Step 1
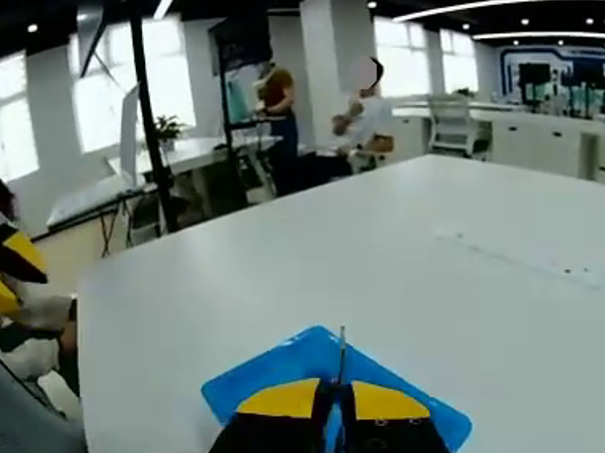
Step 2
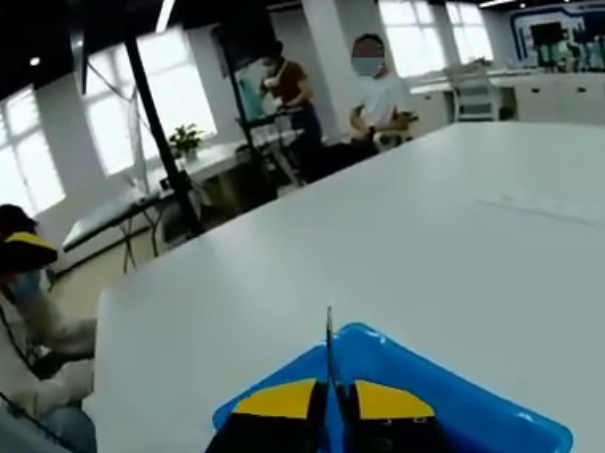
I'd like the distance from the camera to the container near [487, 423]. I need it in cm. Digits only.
13.6
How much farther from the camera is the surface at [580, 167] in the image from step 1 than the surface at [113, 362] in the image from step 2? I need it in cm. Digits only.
151.7
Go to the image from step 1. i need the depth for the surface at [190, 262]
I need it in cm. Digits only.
58.4
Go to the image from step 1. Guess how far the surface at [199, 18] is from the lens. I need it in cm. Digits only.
398.2
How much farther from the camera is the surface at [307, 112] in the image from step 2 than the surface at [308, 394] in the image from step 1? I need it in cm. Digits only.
239.5
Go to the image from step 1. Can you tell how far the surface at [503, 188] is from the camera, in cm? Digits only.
72.9
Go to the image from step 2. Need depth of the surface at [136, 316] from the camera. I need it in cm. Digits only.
45.2
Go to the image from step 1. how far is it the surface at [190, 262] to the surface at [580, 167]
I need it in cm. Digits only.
266.2
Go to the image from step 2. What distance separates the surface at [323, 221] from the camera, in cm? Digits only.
57.4
